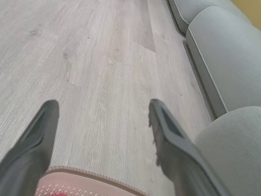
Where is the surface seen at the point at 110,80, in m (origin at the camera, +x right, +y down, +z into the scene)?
(-0.092, -0.079, 1.021)

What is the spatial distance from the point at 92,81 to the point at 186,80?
0.688 metres

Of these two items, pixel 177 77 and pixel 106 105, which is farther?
pixel 177 77

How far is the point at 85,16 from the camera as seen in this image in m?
1.342

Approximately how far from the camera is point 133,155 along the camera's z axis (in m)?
0.797

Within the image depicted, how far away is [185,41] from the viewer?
194.9 cm

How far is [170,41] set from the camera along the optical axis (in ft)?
5.795

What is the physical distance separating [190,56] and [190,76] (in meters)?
0.330

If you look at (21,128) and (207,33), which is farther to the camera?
(207,33)

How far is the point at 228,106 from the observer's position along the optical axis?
1115mm

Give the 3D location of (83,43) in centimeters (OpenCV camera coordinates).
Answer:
(-23.7, -27.5, 112.3)

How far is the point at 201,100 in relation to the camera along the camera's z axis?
1.330m

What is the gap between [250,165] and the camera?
593mm

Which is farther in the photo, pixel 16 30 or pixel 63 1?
pixel 63 1

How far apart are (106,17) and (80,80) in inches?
29.25

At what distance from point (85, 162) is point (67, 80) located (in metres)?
0.340

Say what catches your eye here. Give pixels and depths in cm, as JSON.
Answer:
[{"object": "basket", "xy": [129, 194], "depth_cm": 51.7}]

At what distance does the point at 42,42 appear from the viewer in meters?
0.958
